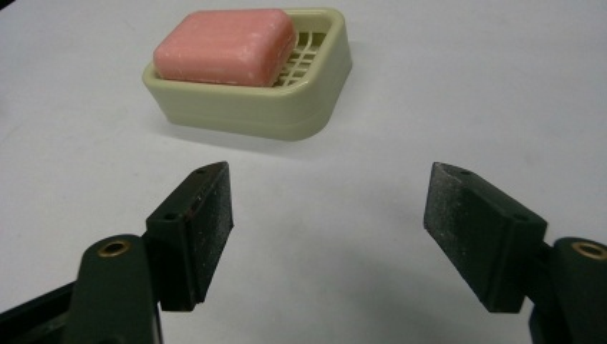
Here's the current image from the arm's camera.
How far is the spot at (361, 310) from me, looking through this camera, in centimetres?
approximately 12.2 centimetres
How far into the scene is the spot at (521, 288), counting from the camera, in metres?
approximately 0.067 metres
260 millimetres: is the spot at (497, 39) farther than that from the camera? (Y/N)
N
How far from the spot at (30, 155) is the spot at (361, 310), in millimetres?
approximately 262 millimetres
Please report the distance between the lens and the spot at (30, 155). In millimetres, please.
approximately 233 millimetres
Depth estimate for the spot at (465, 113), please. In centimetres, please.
approximately 16.5 centimetres
